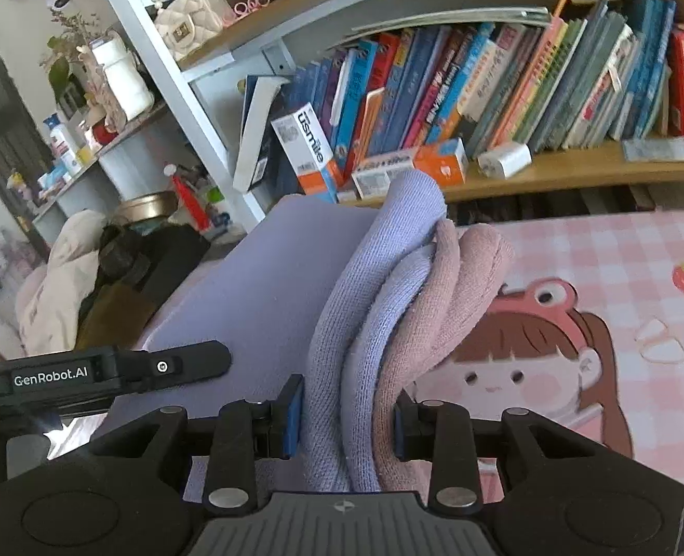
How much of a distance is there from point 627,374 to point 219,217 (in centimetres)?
68.1

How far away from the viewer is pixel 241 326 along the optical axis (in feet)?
0.580

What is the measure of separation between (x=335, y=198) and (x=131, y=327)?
390mm

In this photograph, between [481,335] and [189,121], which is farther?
[189,121]

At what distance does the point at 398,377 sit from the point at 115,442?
81 millimetres

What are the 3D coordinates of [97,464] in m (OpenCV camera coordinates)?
(-0.046, 0.035, 0.056)

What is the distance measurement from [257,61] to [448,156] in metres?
0.455

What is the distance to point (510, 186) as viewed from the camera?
0.411 m

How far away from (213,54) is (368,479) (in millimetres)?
565

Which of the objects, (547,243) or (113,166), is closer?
(547,243)

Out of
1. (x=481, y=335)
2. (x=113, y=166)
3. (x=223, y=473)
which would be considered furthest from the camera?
(x=113, y=166)

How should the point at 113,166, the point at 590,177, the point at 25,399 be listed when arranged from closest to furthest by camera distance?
1. the point at 25,399
2. the point at 590,177
3. the point at 113,166

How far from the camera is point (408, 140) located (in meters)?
0.497

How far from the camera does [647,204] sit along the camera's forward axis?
0.402 m

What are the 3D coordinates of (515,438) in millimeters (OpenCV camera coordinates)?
(37, 34, 73)

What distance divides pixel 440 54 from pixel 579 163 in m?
0.208

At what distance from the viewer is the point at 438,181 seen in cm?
46.0

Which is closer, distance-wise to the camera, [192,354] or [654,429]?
[192,354]

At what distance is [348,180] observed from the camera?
0.553 meters

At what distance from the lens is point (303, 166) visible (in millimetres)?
525

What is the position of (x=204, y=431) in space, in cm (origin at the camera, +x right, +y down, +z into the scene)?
(-3.4, 3.7, 8.6)

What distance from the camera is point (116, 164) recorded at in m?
0.783

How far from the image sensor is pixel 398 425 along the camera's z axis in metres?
0.098
